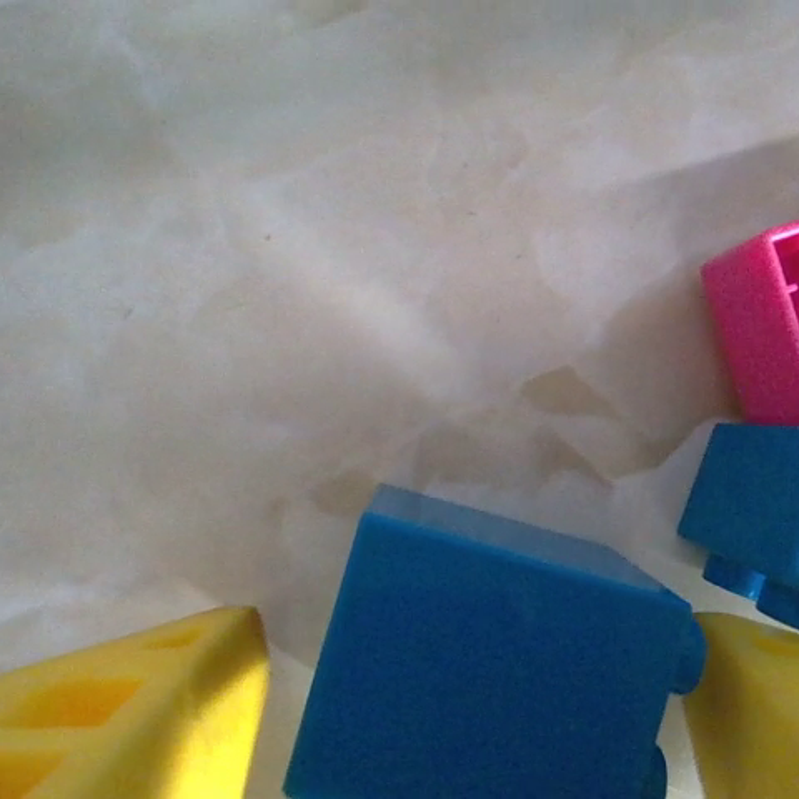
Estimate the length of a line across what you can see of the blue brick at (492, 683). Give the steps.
Physical span ≈ 3.7 cm
Opposite edges: (326, 637), (658, 730)
Span in pixels = √((658 − 326)² + (730 − 637)²) = 345 px
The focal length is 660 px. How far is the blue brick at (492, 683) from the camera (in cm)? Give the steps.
Depth = focal length × physical span / span in pixels = 660 × 3.7 / 345 = 7.1 cm
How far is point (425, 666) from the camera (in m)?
0.069
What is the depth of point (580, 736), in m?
0.070
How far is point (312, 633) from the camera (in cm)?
10.0
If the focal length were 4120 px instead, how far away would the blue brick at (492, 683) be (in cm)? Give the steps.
Depth = focal length × physical span / span in pixels = 4120 × 3.7 / 345 = 44.2 cm
